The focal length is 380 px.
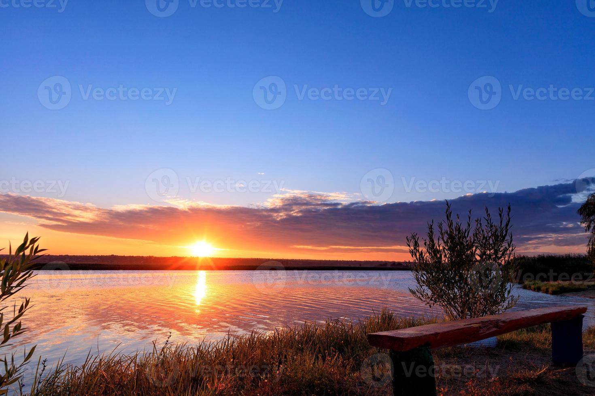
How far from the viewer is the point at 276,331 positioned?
9.16 metres

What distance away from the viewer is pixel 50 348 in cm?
1091

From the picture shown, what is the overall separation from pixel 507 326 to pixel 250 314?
13191mm

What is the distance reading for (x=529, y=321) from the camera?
6324mm

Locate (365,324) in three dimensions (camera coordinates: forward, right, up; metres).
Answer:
(10.38, 1.85, -3.47)

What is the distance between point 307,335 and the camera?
8961mm

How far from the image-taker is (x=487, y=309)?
9656mm

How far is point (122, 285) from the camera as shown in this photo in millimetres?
34906

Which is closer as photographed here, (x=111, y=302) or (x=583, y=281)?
(x=111, y=302)

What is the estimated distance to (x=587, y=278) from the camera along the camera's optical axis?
40375 millimetres

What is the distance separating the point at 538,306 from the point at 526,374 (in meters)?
18.1

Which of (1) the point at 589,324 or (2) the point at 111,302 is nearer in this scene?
(1) the point at 589,324

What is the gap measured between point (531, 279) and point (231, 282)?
3436 cm

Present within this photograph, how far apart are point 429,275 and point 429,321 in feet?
5.75

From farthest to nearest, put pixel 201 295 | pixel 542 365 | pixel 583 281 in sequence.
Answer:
pixel 583 281 → pixel 201 295 → pixel 542 365

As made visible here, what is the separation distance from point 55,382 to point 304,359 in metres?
3.76

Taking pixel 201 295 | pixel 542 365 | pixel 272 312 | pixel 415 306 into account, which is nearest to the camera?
pixel 542 365

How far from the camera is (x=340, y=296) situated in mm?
27031

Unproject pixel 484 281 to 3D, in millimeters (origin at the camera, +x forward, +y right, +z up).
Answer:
(9656, 4764, -2138)

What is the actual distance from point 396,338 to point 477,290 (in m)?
6.54

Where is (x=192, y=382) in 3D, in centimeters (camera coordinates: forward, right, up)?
(584, -162, -285)

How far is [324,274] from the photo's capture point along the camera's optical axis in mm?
77062

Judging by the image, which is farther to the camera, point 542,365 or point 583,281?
point 583,281
